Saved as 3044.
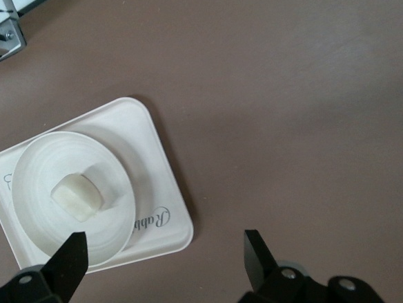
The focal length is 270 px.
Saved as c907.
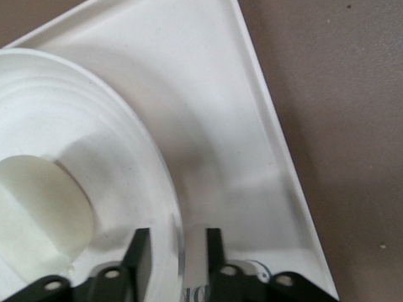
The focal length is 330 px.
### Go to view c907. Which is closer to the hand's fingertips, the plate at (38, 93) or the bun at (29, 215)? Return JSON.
{"result": "bun"}

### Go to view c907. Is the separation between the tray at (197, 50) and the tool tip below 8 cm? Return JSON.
{"result": false}

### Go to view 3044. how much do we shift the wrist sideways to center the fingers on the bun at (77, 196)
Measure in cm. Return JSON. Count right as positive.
{"right_cm": -13}

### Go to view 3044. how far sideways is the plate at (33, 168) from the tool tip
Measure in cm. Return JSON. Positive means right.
{"right_cm": -21}

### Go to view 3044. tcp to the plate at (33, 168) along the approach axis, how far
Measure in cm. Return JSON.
{"result_cm": 23}

